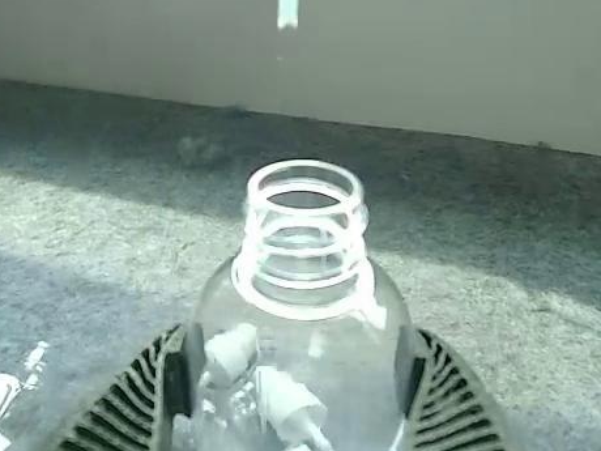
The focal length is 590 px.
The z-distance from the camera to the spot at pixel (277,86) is 48.9 centimetres.
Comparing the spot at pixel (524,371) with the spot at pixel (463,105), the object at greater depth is the spot at pixel (463,105).
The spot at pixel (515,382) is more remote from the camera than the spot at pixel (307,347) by 15.9 centimetres.
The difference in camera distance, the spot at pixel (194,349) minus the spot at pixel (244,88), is -38.7 centimetres.
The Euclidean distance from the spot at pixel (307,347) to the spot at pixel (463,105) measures 37.2 centimetres.
